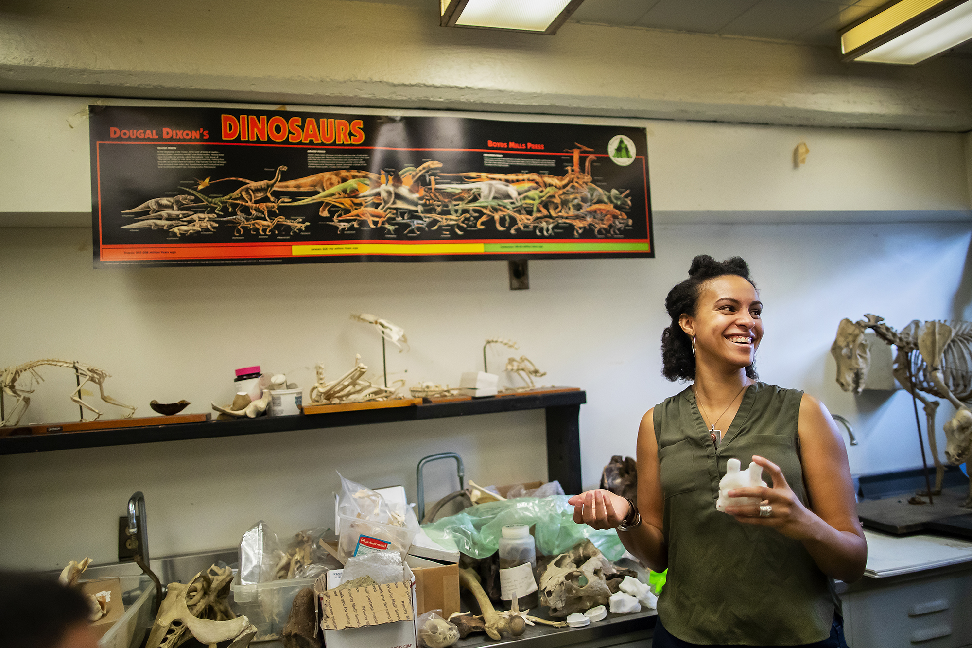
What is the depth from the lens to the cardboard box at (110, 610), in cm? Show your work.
Opposite edges: (86, 581), (101, 638)
Real size parallel to the image plane ≈ 18.3 cm
Size in pixels = √((101 - 86)² + (638 - 581)²) = 59 px
Focal length ≈ 610 px
Distance from the camera = focal length × real size / size in pixels = 610 × 18.3 / 59 = 189.2 cm
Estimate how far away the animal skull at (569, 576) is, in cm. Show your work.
Opposite edges: (580, 542), (579, 611)
Real size parallel to the image plane ≈ 22.4 cm
Size in pixels = √((580 - 579)² + (611 - 542)²) = 69 px
Distance from the camera = focal length × real size / size in pixels = 610 × 22.4 / 69 = 198.0 cm
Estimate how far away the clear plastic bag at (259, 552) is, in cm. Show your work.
Opposite edges: (261, 520), (261, 582)
Real size parallel to the image plane ≈ 21.2 cm
Size in pixels = 582 - 520 = 62 px
Distance from the camera = focal length × real size / size in pixels = 610 × 21.2 / 62 = 208.6 cm
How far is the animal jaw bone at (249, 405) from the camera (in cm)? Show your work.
Opposite edges: (211, 405), (271, 398)
Real size parallel to the image plane ≈ 21.4 cm
Size in pixels = √((271 - 211)² + (405 - 398)²) = 60 px
Distance from the camera = focal length × real size / size in pixels = 610 × 21.4 / 60 = 217.6 cm
